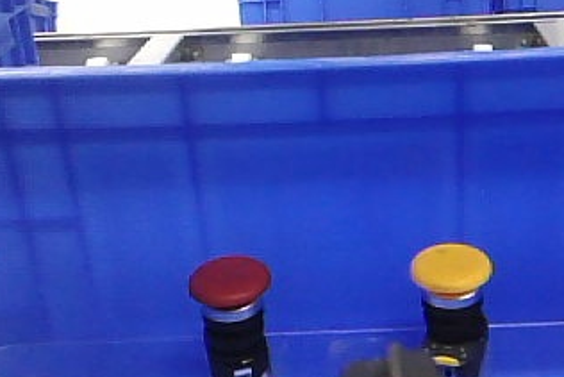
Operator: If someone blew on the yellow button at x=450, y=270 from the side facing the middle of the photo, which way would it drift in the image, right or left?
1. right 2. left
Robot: 1
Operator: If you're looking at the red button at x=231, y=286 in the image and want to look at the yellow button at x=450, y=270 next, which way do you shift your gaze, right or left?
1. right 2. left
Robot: 1
